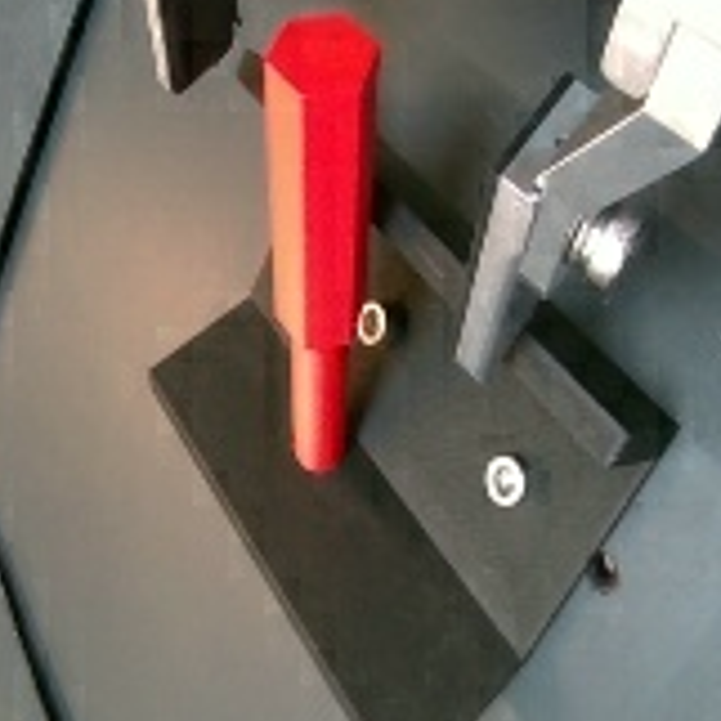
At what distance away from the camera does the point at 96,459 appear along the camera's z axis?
28.9 cm

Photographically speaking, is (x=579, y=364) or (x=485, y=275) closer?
(x=485, y=275)

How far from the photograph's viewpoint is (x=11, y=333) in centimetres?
33.0

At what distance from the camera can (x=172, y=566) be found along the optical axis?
0.858 ft

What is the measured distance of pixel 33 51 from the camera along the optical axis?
0.30m

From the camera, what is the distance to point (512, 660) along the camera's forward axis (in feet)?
0.60

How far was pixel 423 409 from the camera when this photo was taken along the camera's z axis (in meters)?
0.20

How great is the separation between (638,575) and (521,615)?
0.093 ft

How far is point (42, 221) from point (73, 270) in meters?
0.03

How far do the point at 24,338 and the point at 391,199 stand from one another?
0.782ft

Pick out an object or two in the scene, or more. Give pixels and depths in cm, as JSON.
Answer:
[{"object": "peg", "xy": [311, 253], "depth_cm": 14.8}]

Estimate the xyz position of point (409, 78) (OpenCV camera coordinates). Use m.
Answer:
(0.015, -0.064, 0.211)

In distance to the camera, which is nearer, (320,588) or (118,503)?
(320,588)

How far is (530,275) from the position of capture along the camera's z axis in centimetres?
11.5

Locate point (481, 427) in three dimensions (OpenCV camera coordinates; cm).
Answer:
(3.1, 1.3, 18.9)

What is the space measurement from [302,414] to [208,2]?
0.08 m

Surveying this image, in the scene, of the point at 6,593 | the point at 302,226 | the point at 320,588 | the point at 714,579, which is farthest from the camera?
the point at 6,593

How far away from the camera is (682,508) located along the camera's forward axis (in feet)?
0.56
